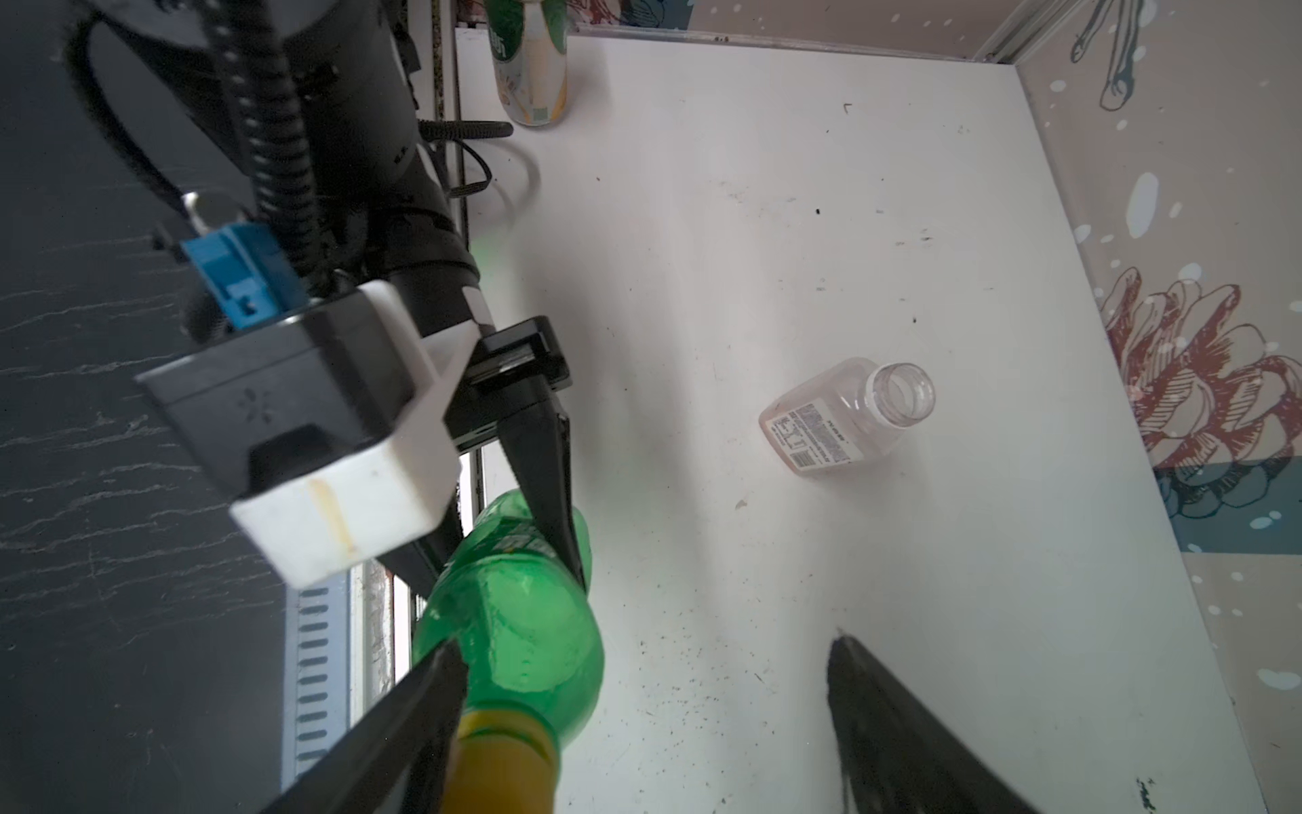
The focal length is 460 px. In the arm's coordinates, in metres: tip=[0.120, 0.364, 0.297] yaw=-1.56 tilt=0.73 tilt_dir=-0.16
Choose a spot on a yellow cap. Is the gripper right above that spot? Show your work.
Yellow cap: at (504, 770)
Going straight down, the gripper lands at: (595, 562)
Gap right in the picture ≈ -0.029 m
Gap up in the picture ≈ -0.020 m
Picture right, in the arm's axes = (cos(yaw), sin(yaw)) = (cos(-1.56), sin(-1.56)) = (0.011, -1.000)
Picture up, in the arm's axes = (-sin(yaw), cos(yaw)) = (1.000, 0.011)
Move = gap right × picture right + gap up × picture up = -0.029 × (0.011, -1.000) + (-0.020) × (1.000, 0.011) = (-0.020, 0.029) m
Target = tip + move = (0.120, 0.364) + (-0.020, 0.029) = (0.100, 0.393) m
Length of the move = √((-0.020)² + 0.029²) = 0.035 m
Lined up (within 0.02 m)? 0.035 ≥ 0.02, so no
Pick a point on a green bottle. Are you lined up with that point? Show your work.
Green bottle: at (508, 603)
Going straight down, the gripper lands at: (595, 562)
Gap right in the picture ≈ -0.036 m
Gap up in the picture ≈ 0.004 m
Picture right, in the arm's axes = (cos(yaw), sin(yaw)) = (cos(-1.56), sin(-1.56)) = (0.011, -1.000)
Picture up, in the arm's axes = (-sin(yaw), cos(yaw)) = (1.000, 0.011)
Move = gap right × picture right + gap up × picture up = -0.036 × (0.011, -1.000) + 0.004 × (1.000, 0.011) = (0.004, 0.036) m
Target = tip + move = (0.120, 0.364) + (0.004, 0.036) = (0.124, 0.400) m
Length of the move = √(0.004² + 0.036²) = 0.036 m
Lined up (within 0.02 m)? 0.036 ≥ 0.02, so no
